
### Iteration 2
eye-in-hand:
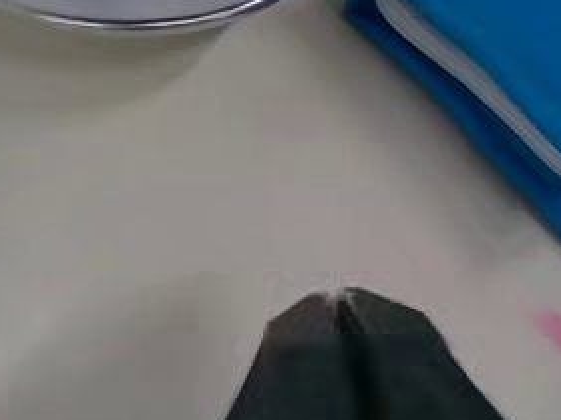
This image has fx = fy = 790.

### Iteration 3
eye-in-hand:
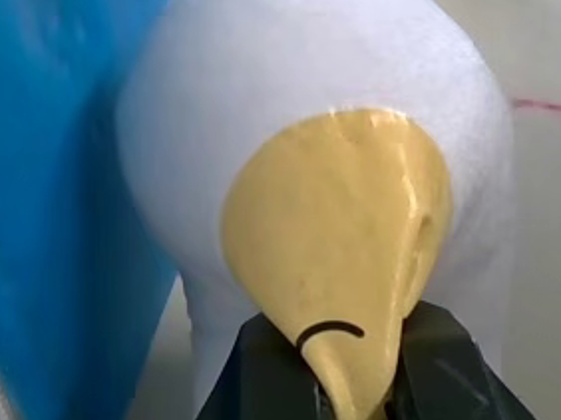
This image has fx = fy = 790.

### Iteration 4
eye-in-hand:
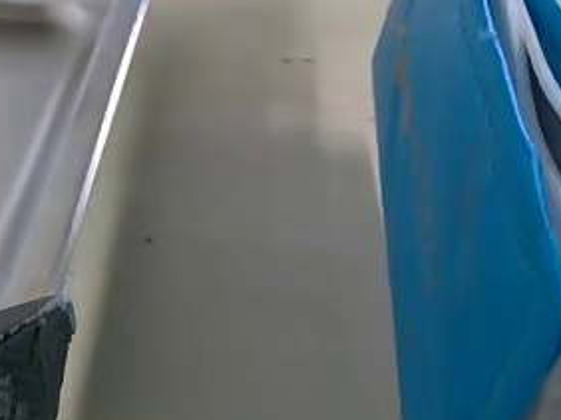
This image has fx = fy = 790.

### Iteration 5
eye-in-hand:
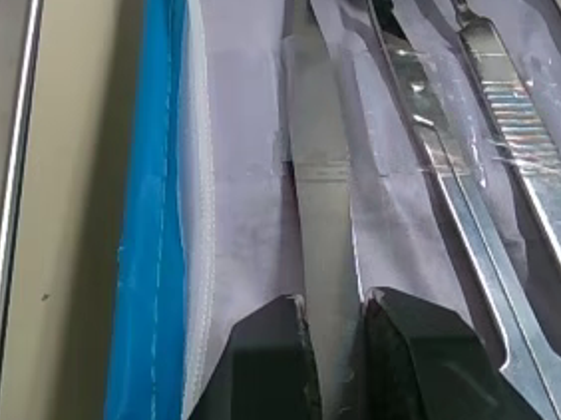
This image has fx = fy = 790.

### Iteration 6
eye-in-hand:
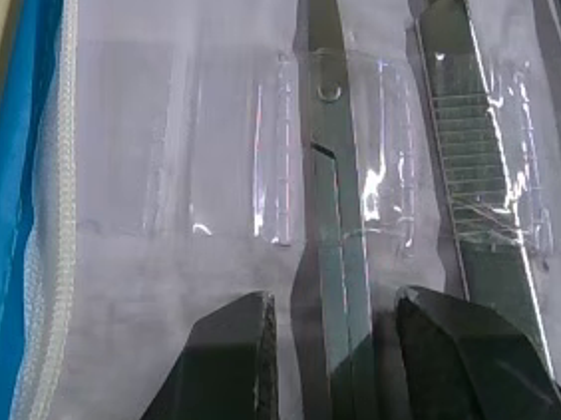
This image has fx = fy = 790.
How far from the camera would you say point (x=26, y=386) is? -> 94 millimetres.
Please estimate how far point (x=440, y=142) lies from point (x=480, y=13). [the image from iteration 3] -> 205 millimetres.
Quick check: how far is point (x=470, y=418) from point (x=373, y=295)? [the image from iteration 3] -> 14 millimetres.
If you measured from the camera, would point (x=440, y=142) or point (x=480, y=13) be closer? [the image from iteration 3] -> Point (x=440, y=142).
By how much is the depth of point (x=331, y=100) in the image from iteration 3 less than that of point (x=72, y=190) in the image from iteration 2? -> 66 millimetres.
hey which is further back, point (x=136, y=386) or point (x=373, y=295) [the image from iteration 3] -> Point (x=136, y=386).
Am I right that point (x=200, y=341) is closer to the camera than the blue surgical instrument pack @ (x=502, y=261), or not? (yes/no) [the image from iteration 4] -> No.
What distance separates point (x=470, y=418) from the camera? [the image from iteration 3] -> 64 millimetres.
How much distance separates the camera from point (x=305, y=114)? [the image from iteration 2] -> 175 millimetres.
